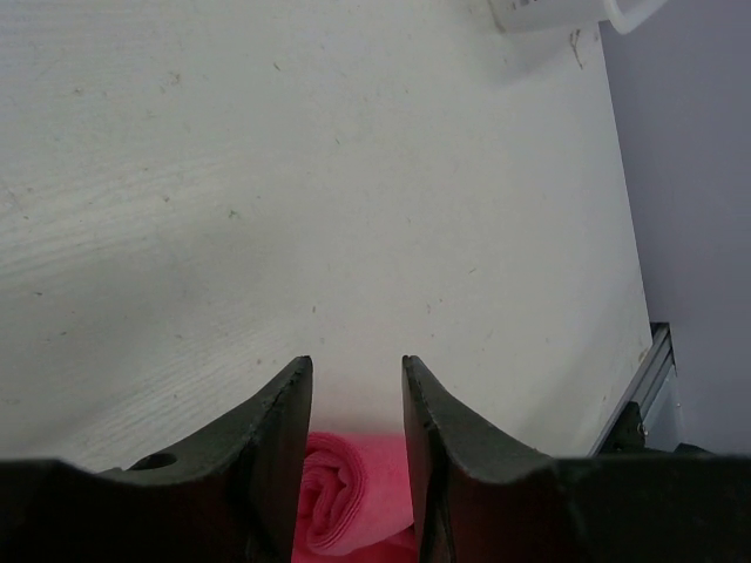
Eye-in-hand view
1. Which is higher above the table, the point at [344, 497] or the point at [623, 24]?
point at [623, 24]
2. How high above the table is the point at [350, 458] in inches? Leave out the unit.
2.1
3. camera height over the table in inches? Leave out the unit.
8.6
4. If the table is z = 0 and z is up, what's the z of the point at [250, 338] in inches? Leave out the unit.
0.0
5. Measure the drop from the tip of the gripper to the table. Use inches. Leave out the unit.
4.1
